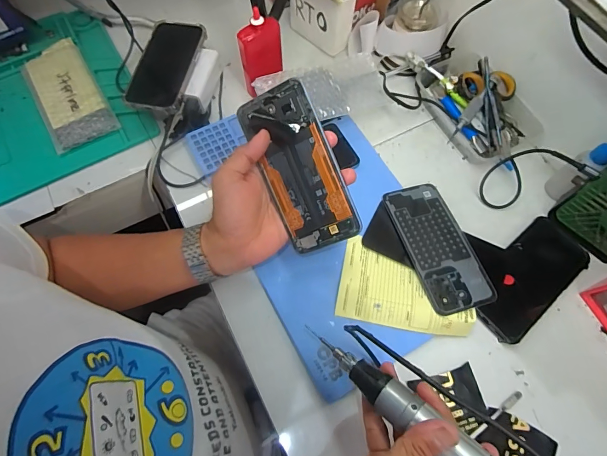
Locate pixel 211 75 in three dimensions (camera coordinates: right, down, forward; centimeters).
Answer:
(-13.4, -22.2, 52.8)

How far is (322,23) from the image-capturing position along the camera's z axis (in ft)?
1.76

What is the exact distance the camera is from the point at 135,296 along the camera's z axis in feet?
1.32

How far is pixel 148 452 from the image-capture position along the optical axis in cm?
31.1

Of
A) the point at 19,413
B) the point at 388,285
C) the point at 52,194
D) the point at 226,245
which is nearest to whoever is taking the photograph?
the point at 19,413

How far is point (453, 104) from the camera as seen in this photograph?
51.0 cm

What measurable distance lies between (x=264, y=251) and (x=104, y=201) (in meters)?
0.27

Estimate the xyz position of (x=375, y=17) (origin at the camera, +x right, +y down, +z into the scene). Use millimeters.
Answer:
(101, -295, 509)

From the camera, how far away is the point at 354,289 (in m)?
0.42

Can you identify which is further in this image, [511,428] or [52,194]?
[52,194]

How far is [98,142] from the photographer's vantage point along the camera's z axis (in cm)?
50.2

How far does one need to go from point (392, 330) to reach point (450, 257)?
112mm

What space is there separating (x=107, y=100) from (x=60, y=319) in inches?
14.04

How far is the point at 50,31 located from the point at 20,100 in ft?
0.44

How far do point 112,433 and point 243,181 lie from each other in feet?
0.77

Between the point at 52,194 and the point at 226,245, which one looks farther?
the point at 52,194

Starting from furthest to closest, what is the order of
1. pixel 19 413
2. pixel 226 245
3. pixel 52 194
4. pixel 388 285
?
pixel 52 194 → pixel 388 285 → pixel 226 245 → pixel 19 413

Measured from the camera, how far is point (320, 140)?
1.189 ft

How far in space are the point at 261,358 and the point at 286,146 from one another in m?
0.24

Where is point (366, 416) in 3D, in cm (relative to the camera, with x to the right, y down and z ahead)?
(5.4, 16.3, 31.3)

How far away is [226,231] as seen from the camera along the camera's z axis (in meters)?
0.35

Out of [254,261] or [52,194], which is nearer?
[254,261]

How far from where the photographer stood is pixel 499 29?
50.2 cm
